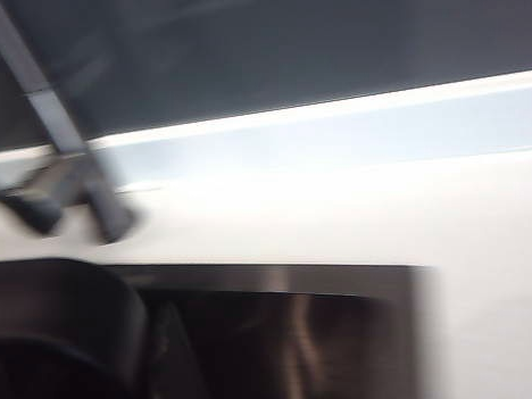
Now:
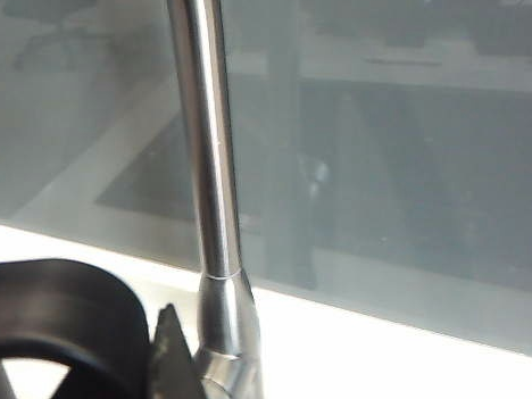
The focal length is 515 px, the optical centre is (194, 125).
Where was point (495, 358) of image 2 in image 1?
[273, 118]
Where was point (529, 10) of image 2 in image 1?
out of view
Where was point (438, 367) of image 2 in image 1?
[241, 141]
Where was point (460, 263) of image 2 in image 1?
[225, 51]
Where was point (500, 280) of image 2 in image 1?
[255, 54]
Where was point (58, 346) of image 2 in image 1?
on the gripper
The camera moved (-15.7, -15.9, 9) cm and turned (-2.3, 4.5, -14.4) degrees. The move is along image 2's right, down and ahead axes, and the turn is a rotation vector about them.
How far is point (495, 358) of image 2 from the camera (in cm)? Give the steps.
Same point in image 1: (273, 118)
Lens distortion: small
With the camera's turn undone = (273, 118) rotated by (2.3, -4.5, 14.4) degrees = (234, 112)
Disparity in x = 234 − 495 = -261 px
Pixels from centre = 234 − 194 = 40 px
Depth = (focal length × move right − pixels from centre × move ahead) / disparity = (515 × (-15.7) − 40 × 9) / (-261) = (-8085.5 − 360) / (-261) = -8445.5 / (-261) = 32.4 cm
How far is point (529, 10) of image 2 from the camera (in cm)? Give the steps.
Same point in image 1: out of view, so can't triangulate
Depth ≈ 24.8 cm
